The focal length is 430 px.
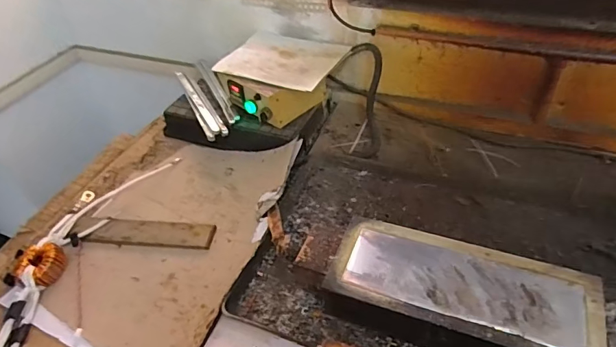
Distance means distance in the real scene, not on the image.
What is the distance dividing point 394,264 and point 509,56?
515mm

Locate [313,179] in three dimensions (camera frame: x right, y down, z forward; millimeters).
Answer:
(12, 12, 876)

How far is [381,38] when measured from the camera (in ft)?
3.112

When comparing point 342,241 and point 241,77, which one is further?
point 241,77

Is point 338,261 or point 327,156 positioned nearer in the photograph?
point 338,261

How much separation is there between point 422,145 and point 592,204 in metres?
0.324

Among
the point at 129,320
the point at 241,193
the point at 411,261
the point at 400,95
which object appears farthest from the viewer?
the point at 400,95

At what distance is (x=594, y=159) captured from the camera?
850 millimetres

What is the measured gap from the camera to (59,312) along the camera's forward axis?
72.2 centimetres

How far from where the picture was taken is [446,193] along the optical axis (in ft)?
2.672

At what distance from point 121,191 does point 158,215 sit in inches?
4.98

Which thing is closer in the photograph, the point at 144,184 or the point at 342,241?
the point at 342,241

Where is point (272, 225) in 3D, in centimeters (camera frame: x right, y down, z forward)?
(-6.1, 9.0, 74.8)

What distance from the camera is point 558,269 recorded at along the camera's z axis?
0.593 meters

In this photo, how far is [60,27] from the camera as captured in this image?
4.294 ft

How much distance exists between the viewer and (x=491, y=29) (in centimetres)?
82.7

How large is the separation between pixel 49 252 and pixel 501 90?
93.4 centimetres

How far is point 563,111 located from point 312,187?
537 mm

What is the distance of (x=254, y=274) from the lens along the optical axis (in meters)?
0.711

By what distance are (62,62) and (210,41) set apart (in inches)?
22.21

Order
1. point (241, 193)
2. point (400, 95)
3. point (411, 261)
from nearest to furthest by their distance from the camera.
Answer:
point (411, 261) < point (241, 193) < point (400, 95)

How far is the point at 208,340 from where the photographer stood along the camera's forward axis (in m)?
0.640

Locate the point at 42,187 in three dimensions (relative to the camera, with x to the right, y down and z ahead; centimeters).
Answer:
(-96.8, 5.1, 157.9)
